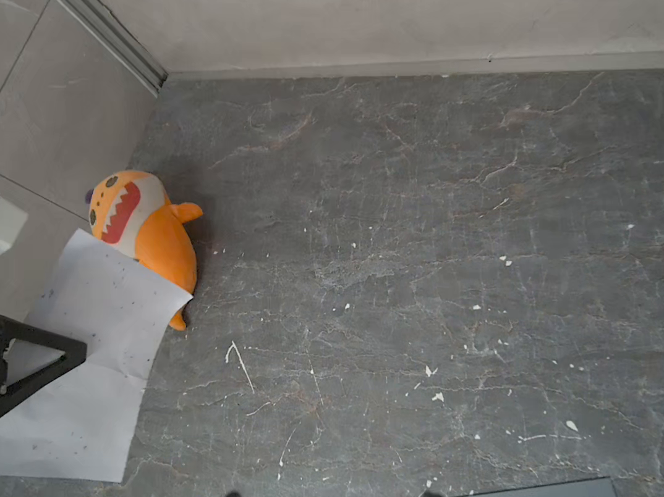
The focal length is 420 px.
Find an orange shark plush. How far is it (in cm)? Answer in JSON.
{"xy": [135, 218], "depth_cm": 53.2}
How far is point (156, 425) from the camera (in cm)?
51.3
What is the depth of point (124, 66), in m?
0.728
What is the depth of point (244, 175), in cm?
58.5
